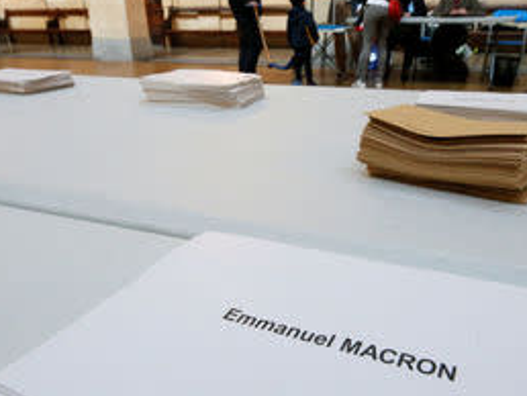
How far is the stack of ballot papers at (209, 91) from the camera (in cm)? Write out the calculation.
Endpoints: (139, 82), (264, 92)
Physical span: about 34.4 cm
Apparent span = sqrt((264 - 139)^2 + (92 - 82)^2) = 125 px
Focal length: about 430 px
Distance from the camera = focal length * physical span / apparent span = 430 * 34.4 / 125 = 118.3 cm
